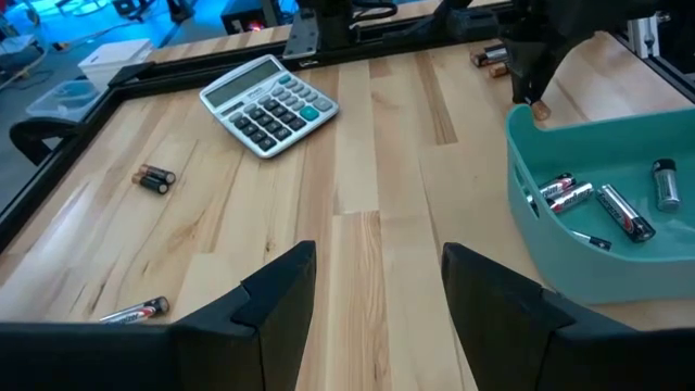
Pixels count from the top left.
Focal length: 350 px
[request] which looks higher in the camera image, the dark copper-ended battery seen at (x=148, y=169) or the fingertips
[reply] The dark copper-ended battery seen at (x=148, y=169).
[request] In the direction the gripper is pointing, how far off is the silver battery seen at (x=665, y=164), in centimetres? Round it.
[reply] Approx. 18 cm.
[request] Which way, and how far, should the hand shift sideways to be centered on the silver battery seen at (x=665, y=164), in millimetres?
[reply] Right by 246 mm.
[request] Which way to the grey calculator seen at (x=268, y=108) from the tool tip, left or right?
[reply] Left.
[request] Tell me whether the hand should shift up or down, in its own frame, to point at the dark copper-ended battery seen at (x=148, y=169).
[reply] Down.
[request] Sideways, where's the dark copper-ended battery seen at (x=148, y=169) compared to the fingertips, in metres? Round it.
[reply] Left by 0.25 m.
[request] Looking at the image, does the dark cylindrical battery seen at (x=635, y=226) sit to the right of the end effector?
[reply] Yes.
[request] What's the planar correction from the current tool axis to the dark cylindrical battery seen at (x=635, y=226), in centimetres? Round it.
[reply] Right by 20 cm, down by 5 cm.
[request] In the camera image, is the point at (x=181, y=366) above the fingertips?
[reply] No.
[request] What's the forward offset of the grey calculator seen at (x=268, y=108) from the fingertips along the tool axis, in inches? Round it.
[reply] Approx. 14 in.
